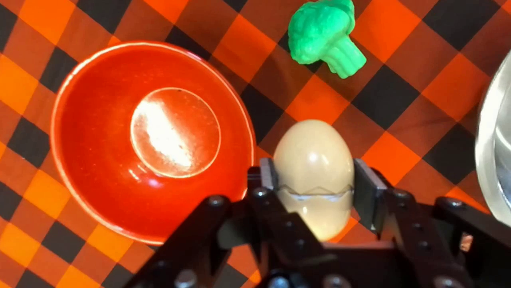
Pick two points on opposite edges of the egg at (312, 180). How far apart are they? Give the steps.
Real size ≈ 3.9 cm
Edge pixels: (278, 185), (353, 176)
Size in the image = sqrt((353 - 278)^2 + (185 - 176)^2) = 76 px
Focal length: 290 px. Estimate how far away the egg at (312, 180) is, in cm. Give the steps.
Depth = focal length * real size / size in the image = 290 * 3.9 / 76 = 14.9 cm
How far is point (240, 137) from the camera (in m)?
0.234
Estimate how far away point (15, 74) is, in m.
0.278
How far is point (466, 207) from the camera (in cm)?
11.6
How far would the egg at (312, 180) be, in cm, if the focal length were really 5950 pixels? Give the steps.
Depth = focal length * real size / size in the image = 5950 * 3.9 / 76 = 305.3 cm
